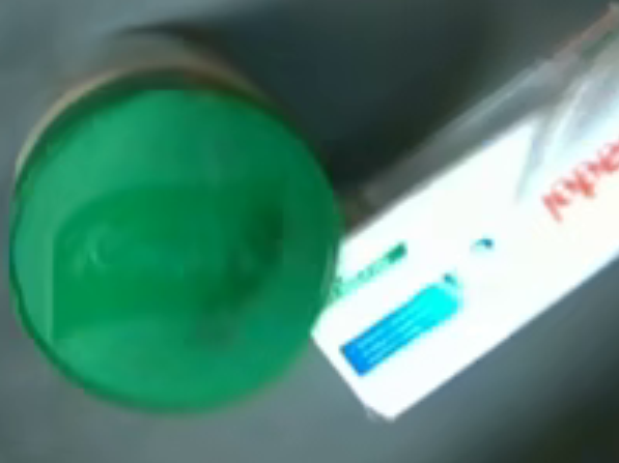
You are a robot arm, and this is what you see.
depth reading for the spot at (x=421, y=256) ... 280 millimeters
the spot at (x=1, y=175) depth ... 266 millimeters
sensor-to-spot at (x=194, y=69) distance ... 216 millimeters
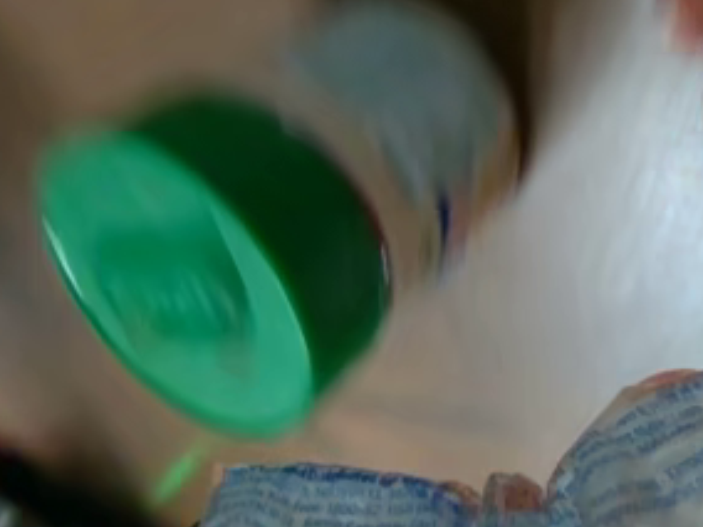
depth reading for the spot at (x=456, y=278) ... 226 millimeters
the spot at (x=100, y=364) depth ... 386 millimeters
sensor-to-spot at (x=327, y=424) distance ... 304 millimeters
